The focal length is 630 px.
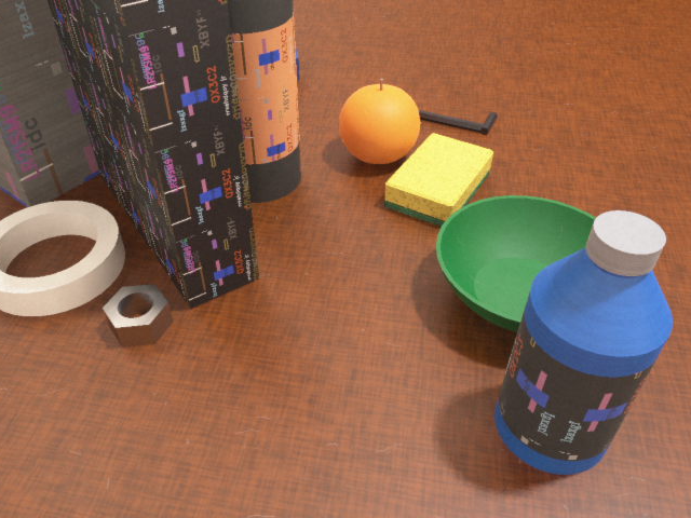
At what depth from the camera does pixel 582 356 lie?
29.5 centimetres

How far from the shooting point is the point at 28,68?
0.477 meters

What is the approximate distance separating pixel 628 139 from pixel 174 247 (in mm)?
455

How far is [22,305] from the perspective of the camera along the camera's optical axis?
43.6cm

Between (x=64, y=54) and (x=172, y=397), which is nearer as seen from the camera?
(x=172, y=397)

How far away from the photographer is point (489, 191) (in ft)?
1.833

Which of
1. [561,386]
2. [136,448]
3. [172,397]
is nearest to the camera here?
[561,386]

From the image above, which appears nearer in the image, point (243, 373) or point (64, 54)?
point (243, 373)

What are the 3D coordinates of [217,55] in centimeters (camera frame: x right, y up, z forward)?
(-7.2, 11.4, 34.8)

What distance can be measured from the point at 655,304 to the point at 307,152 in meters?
0.380

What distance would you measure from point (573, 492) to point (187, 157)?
29.3 cm

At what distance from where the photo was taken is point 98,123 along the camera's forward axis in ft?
1.563

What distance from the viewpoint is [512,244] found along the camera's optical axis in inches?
19.31

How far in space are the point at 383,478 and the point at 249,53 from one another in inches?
11.98

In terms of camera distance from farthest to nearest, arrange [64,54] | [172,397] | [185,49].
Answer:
[64,54]
[172,397]
[185,49]

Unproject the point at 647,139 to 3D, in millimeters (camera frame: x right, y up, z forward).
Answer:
(293, 116, 623)

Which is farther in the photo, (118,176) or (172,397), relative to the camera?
(118,176)

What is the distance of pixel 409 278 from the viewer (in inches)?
18.75

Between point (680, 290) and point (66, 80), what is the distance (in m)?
0.506

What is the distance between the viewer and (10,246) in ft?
1.583

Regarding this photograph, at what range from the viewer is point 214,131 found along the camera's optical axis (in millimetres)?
375

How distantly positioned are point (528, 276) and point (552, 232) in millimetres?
42

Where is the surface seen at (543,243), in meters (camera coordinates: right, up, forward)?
(0.152, 0.012, 0.487)
